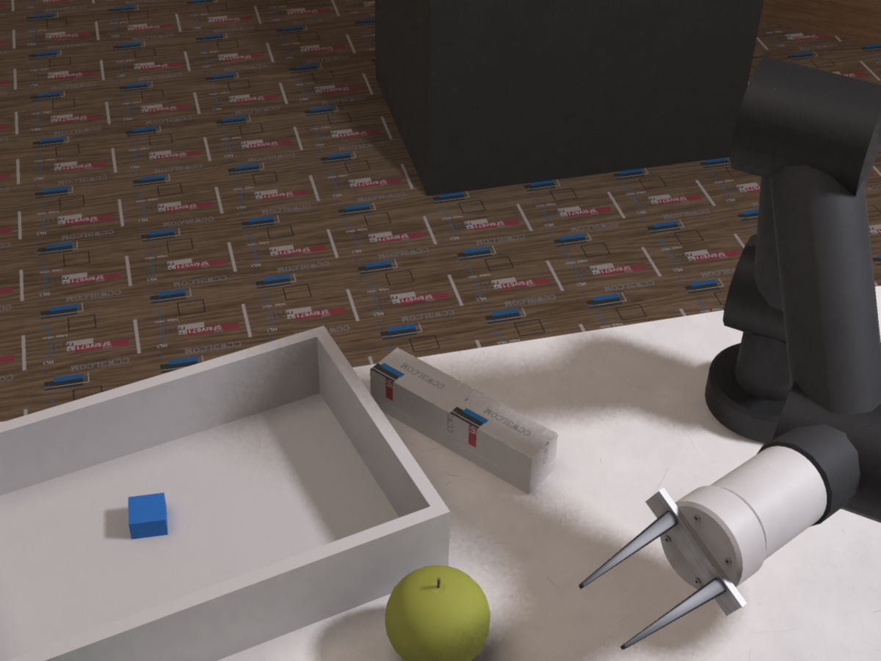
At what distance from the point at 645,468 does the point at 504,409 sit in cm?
14.2

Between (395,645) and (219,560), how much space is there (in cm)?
19.1

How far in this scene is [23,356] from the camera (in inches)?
107.29

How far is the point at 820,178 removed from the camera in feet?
3.192

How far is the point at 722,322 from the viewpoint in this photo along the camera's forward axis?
1396mm

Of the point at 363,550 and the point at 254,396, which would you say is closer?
the point at 363,550

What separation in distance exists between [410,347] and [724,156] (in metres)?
1.066

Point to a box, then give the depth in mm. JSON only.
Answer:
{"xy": [464, 420], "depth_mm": 1208}

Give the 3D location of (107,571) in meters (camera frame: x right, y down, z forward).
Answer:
(-0.279, 0.201, 1.125)

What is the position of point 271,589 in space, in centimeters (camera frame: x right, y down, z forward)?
(-13.1, 20.1, 104.0)

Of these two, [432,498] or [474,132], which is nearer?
[432,498]

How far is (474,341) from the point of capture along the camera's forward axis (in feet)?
9.152

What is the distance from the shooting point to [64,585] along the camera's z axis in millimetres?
1112

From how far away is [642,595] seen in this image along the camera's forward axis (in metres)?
1.120

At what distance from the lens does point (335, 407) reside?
1.263 m

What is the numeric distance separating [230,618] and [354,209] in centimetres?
216.5

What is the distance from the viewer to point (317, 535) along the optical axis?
1.159 metres

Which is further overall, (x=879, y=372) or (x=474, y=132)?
(x=474, y=132)
